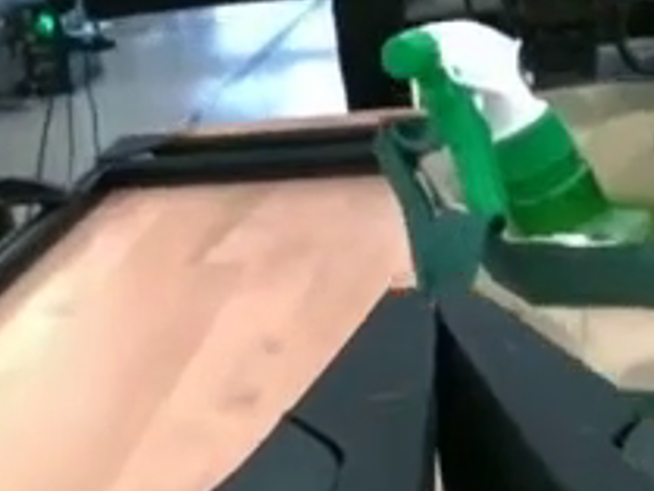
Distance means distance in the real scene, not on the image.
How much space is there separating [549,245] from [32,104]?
486.0cm

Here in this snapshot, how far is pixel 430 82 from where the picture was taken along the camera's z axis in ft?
1.05

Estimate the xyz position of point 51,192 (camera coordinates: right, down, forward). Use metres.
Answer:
(-0.206, -0.041, 0.759)

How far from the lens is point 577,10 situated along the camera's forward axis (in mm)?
705

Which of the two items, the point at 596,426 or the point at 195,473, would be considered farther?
the point at 195,473

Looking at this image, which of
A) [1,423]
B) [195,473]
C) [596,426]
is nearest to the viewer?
[596,426]

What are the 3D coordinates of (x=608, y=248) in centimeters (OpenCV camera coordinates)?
(7.2, 0.0, 26.1)

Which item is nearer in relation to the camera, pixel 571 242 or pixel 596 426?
pixel 596 426

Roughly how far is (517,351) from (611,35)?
68.5 cm

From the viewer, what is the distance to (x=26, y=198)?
76.0 cm

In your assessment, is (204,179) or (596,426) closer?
(596,426)

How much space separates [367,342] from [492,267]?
18.7 cm

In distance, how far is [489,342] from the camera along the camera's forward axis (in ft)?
0.30

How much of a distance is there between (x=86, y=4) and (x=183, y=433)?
80.1cm

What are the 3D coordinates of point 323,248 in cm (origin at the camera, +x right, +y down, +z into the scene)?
(-0.2, 0.1, 66.6)

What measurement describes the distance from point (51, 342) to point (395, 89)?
0.65 meters

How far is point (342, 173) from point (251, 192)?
0.238 ft

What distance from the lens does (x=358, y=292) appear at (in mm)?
598

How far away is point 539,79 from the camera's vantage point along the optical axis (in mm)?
745

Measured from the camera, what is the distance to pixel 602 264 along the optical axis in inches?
10.32

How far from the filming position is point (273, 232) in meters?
0.70

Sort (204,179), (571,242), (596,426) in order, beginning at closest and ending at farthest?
(596,426) → (571,242) → (204,179)

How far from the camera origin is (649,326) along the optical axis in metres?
0.26
